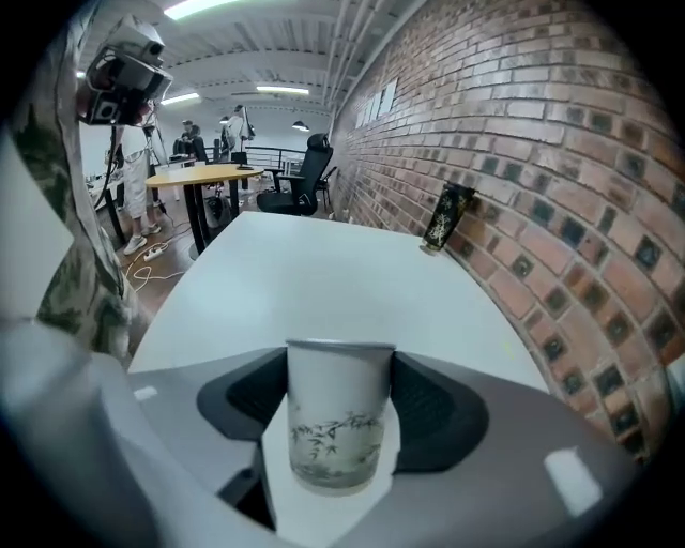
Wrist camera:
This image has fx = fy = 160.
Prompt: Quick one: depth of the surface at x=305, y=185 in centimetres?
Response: 145.0 cm

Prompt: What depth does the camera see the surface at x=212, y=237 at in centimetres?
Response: 150.5 cm

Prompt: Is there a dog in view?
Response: No, there is no dog in view.

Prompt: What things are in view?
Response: Paper cup, gripper, tables, office chair, brick wall, people

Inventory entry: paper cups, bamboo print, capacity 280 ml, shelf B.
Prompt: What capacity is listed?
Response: 280 ml

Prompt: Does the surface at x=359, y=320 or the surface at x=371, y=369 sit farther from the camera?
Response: the surface at x=359, y=320

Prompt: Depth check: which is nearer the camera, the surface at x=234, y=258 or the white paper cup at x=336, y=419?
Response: the white paper cup at x=336, y=419

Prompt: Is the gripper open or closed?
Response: The gripper is closed around a paper cup.

